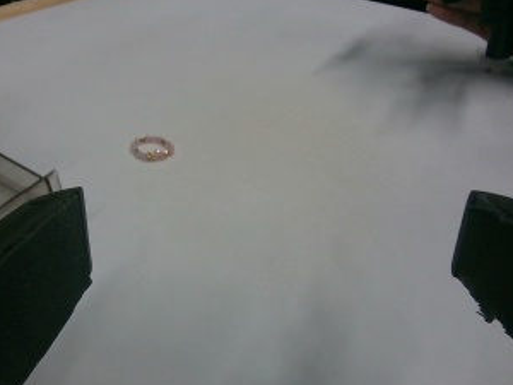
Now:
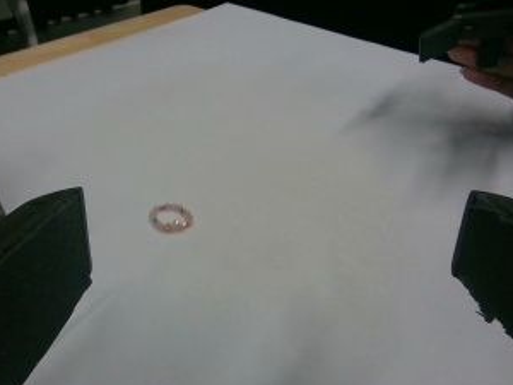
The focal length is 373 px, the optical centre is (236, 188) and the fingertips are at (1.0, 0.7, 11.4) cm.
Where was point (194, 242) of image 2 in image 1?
[177, 170]
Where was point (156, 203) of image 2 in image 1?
[136, 136]
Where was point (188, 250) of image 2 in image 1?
[173, 178]
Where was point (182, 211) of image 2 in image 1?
[162, 142]
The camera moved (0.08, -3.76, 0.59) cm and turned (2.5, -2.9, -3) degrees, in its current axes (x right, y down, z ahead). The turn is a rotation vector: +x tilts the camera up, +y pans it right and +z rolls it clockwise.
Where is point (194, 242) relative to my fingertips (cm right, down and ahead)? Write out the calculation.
Match in image 1: (177, 170)
Lens distortion: small
With the camera's turn undone = (177, 170) rotated by (-2.5, 2.9, 3) degrees = (197, 184)
Parallax in y = 184 - 242 = -58 px
Pixels from centre = 184 - 188 = -4 px
Depth = (focal length · move down - pixels from centre · move ahead) / parallax = (373 · (-3.76) - (-4) · 0.59) / (-58) = (-1402.48 - (-2.36)) / (-58) = -1400.12 / (-58) = 24.1 cm
Right of the camera = (x - centre x) · depth / focal length = (194 - 236) · 24.1 / 373 = -2.7 cm
Down from the camera = (y - centre y) · depth / focal length = (242 - 188) · 24.1 / 373 = 3.5 cm
From the fingertips = (right, down, depth) - fingertips = (-2.7, 3.5, 24.1) - (1.0, 0.7, 11.4) = (-3.7, 2.8, 12.7) cm
Between the fingers? no
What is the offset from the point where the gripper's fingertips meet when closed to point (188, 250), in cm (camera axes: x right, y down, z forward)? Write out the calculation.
Match in image 1: (173, 178)
Lens distortion: small
With the camera's turn undone = (173, 178) rotated by (-2.5, 2.9, 3) degrees = (192, 192)
Parallax in y = 192 - 250 = -58 px
Pixels from centre = 192 - 188 = 4 px
Depth = (focal length · move down - pixels from centre · move ahead) / parallax = (373 · (-3.76) - 4 · 0.59) / (-58) = (-1402.48 - 2.36) / (-58) = -1404.84 / (-58) = 24.2 cm
Right of the camera = (x - centre x) · depth / focal length = (188 - 236) · 24.2 / 373 = -3.1 cm
Down from the camera = (y - centre y) · depth / focal length = (250 - 188) · 24.2 / 373 = 4.0 cm
From the fingertips = (right, down, depth) - fingertips = (-3.1, 4.0, 24.2) - (1.0, 0.7, 11.4) = (-4.1, 3.3, 12.8) cm
Between the fingers? no
